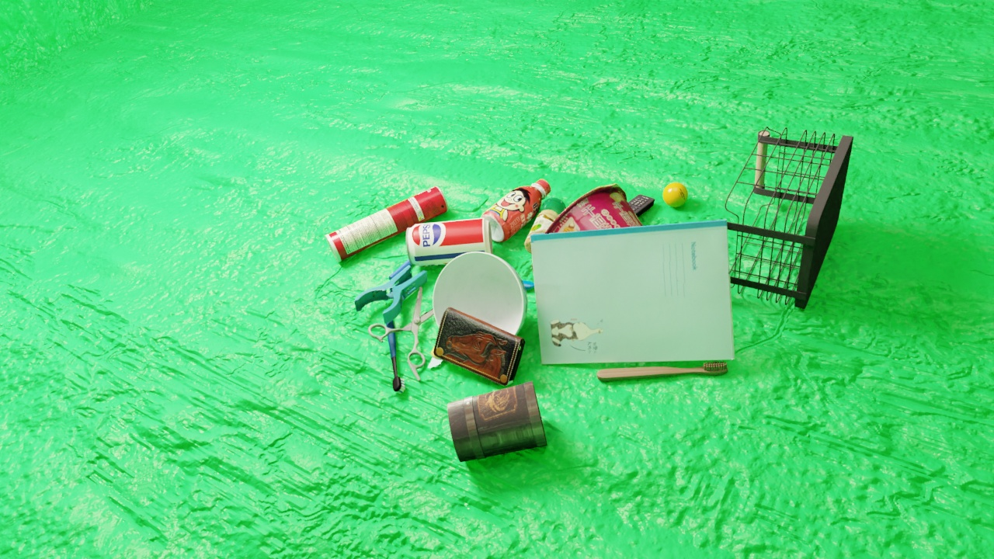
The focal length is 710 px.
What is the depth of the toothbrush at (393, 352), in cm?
104.1
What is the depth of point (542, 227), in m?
1.148
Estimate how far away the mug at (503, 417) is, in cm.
89.1
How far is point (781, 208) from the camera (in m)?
0.934
